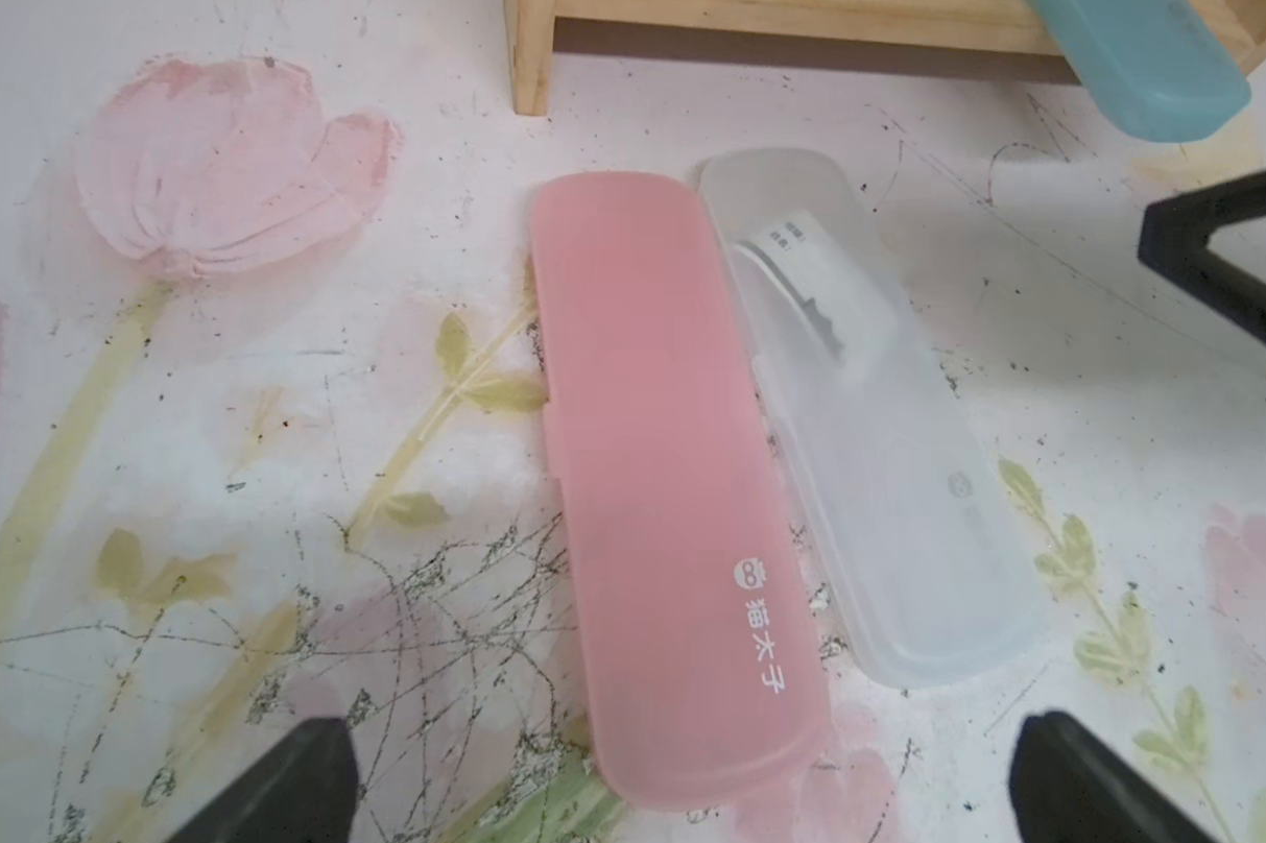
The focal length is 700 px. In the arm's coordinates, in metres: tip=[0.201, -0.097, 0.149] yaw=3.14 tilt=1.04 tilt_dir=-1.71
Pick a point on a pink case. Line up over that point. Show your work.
Pink case: at (708, 694)
Where the gripper would land: (587, 792)
Gap right in the picture: about 0.033 m
Gap up in the picture: about 0.023 m
Picture right, in the arm's axes = (cos(yaw), sin(yaw)) = (cos(3.14), sin(3.14)) = (-1.000, 0.002)
Picture up, in the arm's axes = (-sin(yaw), cos(yaw)) = (-0.002, -1.000)
Move = gap right * picture right + gap up * picture up = 0.033 * (-1.000, 0.002) + 0.023 * (-0.002, -1.000) = (-0.033, -0.023) m
Target = tip + move = (0.201, -0.097) + (-0.033, -0.023) = (0.168, -0.120) m
Distance to move = sqrt((-0.033)^2 + (-0.023)^2) = 0.040 m
Lined up before the move (within 0.02 m)? 0.040 >= 0.02, so no
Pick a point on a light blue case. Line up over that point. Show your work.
Light blue case: at (1152, 64)
Where the gripper would land: (587, 792)
Gap right in the picture: about 0.224 m
Gap up in the picture: about 0.256 m
Picture right, in the arm's axes = (cos(yaw), sin(yaw)) = (cos(3.14), sin(3.14)) = (-1.000, 0.002)
Picture up, in the arm's axes = (-sin(yaw), cos(yaw)) = (-0.002, -1.000)
Move = gap right * picture right + gap up * picture up = 0.224 * (-1.000, 0.002) + 0.256 * (-0.002, -1.000) = (-0.225, -0.256) m
Target = tip + move = (0.201, -0.097) + (-0.225, -0.256) = (-0.024, -0.353) m
Distance to move = sqrt((-0.225)^2 + (-0.256)^2) = 0.341 m
Lined up before the move (within 0.02 m)? 0.341 >= 0.02, so no
